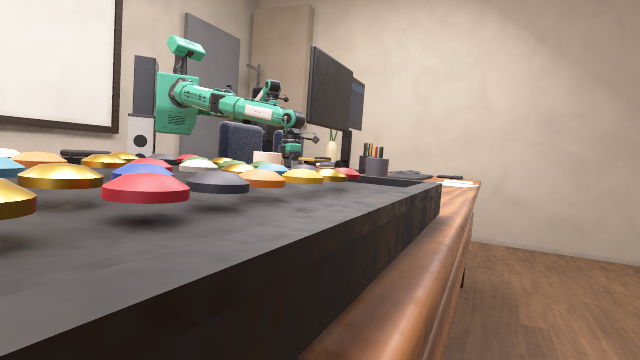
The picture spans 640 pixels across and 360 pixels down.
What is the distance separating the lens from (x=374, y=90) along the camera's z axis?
4.461 metres

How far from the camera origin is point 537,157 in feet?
12.391

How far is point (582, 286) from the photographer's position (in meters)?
2.730

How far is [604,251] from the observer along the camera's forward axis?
3.572m

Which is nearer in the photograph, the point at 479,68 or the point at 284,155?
the point at 284,155

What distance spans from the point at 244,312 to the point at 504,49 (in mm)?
4453

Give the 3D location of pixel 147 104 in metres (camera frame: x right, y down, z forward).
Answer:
(-0.898, -0.393, 1.910)

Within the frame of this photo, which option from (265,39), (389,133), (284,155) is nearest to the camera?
(284,155)

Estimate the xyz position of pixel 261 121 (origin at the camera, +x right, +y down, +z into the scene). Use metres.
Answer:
(-0.220, -0.220, 1.382)

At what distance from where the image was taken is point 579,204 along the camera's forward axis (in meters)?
3.642

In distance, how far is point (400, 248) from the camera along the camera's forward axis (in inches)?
15.37

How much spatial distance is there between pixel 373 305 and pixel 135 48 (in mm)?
3901

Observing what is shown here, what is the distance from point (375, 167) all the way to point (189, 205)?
1.146 metres

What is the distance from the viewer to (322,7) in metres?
4.704

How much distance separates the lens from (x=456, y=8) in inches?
159.27

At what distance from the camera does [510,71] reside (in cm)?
385.0

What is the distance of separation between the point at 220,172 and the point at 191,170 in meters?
0.225

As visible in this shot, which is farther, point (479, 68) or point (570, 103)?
point (479, 68)

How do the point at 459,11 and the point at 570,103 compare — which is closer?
the point at 570,103

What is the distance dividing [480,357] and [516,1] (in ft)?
12.040

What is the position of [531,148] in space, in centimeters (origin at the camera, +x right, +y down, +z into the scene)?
(218.7, -32.6, 379.6)

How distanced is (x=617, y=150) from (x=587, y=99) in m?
0.559

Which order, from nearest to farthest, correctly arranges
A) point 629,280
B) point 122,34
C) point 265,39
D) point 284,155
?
point 284,155, point 629,280, point 122,34, point 265,39
